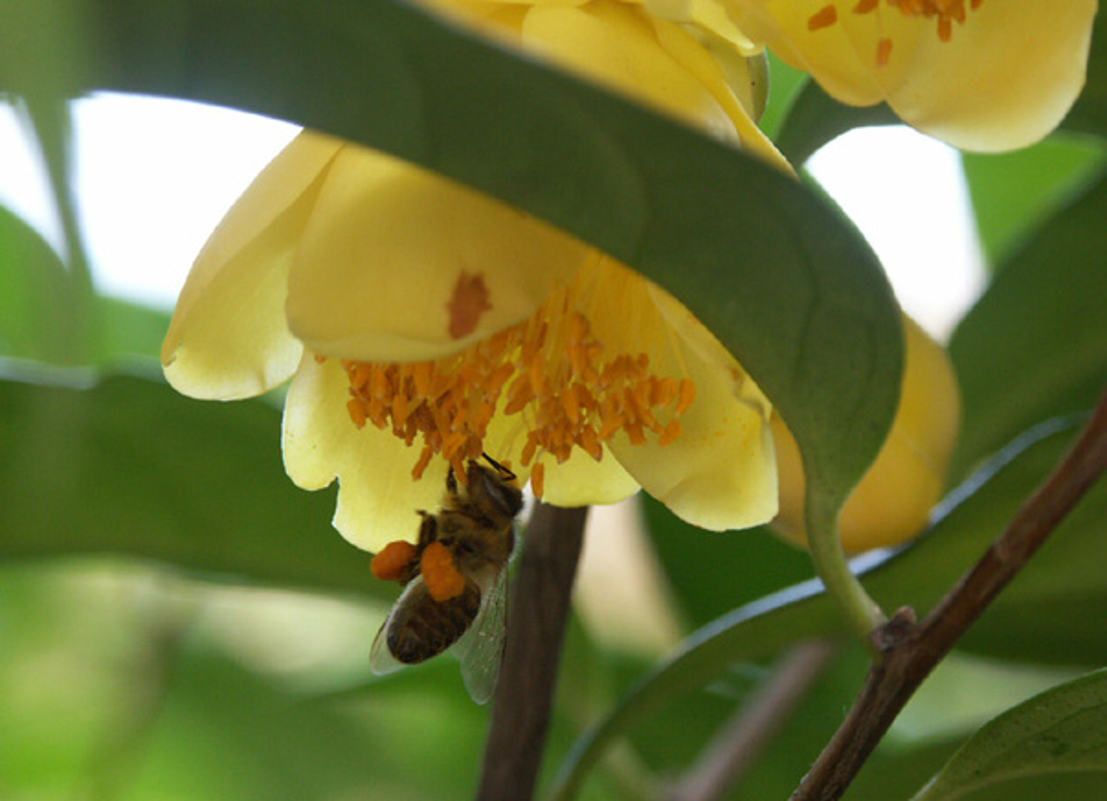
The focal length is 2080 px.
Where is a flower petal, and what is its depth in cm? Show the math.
Position in the image: (417, 263)
Edge pixels: (292, 267), (586, 252)
Size in pixels = sqrt((586 - 292)**2 + (267 - 252)**2) = 294 px
Real size ~ 1.6 cm
Distance = focal length * real size / size in pixels = 2080 * 1.6 / 294 = 11.3 cm
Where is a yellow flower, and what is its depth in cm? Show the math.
Position in the image: (896, 462)
Edge pixels: (803, 541), (953, 373)
Size in pixels = sqrt((953 - 803)**2 + (541 - 373)**2) = 225 px
Real size ~ 1.6 cm
Distance = focal length * real size / size in pixels = 2080 * 1.6 / 225 = 14.8 cm
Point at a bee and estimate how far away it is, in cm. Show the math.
Position in the image: (454, 581)
Edge pixels: (432, 656), (489, 458)
Size in pixels = sqrt((489 - 432)**2 + (656 - 458)**2) = 206 px
Real size ~ 1.4 cm
Distance = focal length * real size / size in pixels = 2080 * 1.4 / 206 = 14.1 cm
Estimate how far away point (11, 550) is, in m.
0.161
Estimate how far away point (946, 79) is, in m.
0.129
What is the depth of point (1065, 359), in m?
0.178
